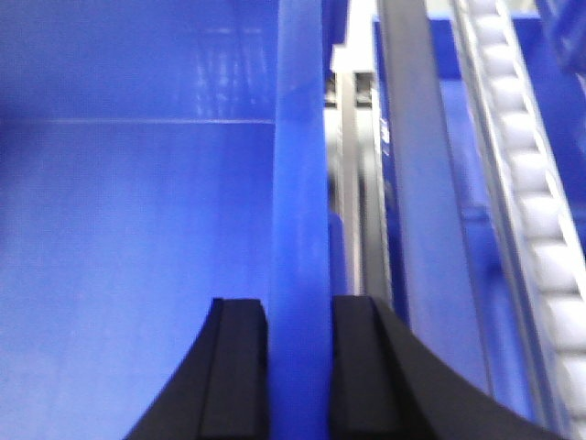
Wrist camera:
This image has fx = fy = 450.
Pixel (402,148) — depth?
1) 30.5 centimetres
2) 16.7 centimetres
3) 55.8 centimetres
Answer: 1) 30.5 centimetres
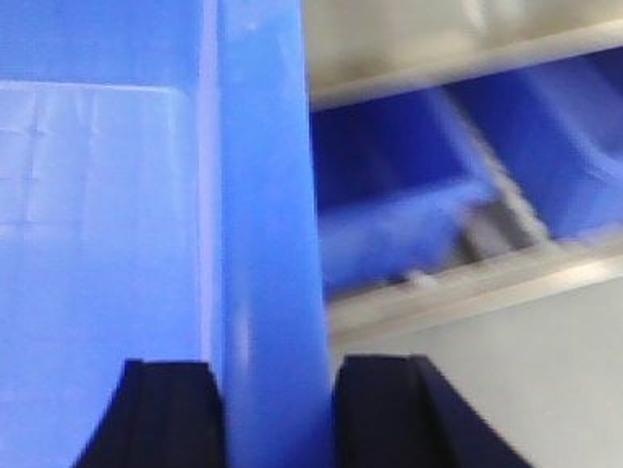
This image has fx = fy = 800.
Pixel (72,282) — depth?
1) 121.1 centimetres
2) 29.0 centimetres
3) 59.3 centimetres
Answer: 2) 29.0 centimetres
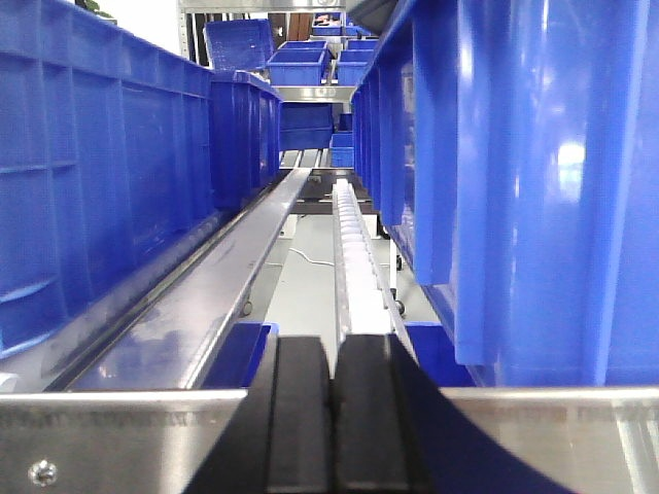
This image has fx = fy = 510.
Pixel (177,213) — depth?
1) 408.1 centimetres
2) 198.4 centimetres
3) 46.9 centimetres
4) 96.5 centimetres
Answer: 3) 46.9 centimetres
